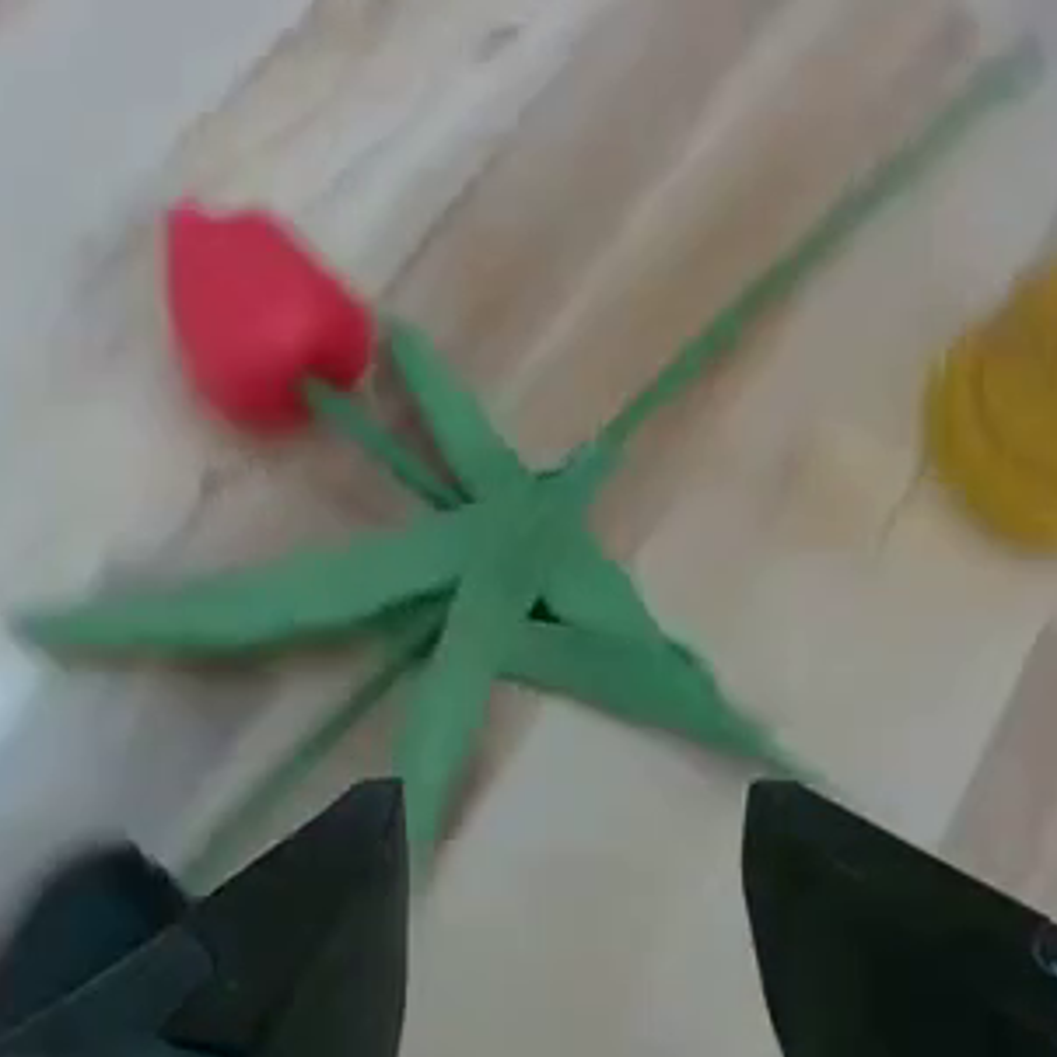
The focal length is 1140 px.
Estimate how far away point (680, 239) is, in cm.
26.5
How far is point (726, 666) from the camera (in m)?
0.24
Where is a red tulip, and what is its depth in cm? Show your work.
Position in the image: (260, 309)
Edges: (164, 236), (308, 380)
Size in the image = sqrt((308 - 164)^2 + (380 - 236)^2) = 204 px
Real size: about 3.8 cm
Distance = focal length * real size / size in the image = 1140 * 3.8 / 204 = 21.2 cm
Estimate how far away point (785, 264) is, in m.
0.27
